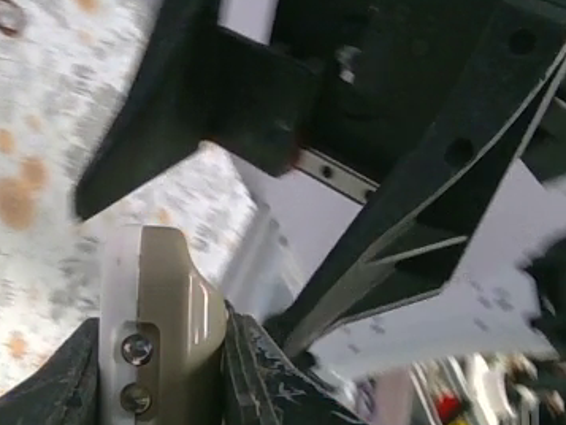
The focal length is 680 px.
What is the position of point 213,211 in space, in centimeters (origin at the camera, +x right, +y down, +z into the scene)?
(-8.8, -0.1, 83.8)

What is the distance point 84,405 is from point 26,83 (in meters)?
0.565

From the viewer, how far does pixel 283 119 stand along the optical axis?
0.870 feet

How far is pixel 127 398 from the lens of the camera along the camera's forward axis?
10.5 centimetres

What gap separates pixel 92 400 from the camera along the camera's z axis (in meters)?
0.097

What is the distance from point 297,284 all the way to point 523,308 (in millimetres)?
495

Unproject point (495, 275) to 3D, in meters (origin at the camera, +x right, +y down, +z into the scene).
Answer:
(0.160, 0.049, 0.549)

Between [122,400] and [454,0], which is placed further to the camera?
[454,0]

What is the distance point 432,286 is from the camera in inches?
9.61

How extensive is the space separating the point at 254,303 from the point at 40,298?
14.43 inches

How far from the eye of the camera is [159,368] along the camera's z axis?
107mm

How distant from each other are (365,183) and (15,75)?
0.435 metres

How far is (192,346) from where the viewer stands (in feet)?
0.362

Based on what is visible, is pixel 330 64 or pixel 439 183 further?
pixel 330 64

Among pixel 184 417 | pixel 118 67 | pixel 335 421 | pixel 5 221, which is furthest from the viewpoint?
pixel 118 67

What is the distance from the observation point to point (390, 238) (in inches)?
8.35

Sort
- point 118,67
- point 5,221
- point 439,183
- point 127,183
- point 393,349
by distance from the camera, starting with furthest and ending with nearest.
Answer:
point 118,67
point 393,349
point 5,221
point 127,183
point 439,183

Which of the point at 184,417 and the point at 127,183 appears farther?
the point at 127,183

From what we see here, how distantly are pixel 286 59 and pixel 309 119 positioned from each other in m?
0.026

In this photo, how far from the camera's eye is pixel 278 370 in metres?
0.107

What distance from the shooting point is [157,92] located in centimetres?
23.6

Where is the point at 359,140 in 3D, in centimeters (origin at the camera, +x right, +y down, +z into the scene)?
(2.8, -2.7, 27.1)
